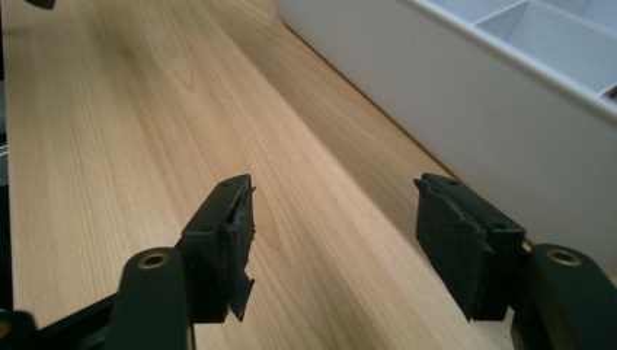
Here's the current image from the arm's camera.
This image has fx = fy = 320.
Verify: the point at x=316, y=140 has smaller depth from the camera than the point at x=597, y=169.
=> No.
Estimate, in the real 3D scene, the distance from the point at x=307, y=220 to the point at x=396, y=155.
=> 6.6 centimetres.
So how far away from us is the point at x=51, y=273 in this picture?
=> 15.8 centimetres.
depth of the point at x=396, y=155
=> 18.4 centimetres.
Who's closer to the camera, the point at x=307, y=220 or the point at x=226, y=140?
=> The point at x=307, y=220.
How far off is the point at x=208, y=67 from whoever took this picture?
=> 24.4 centimetres.
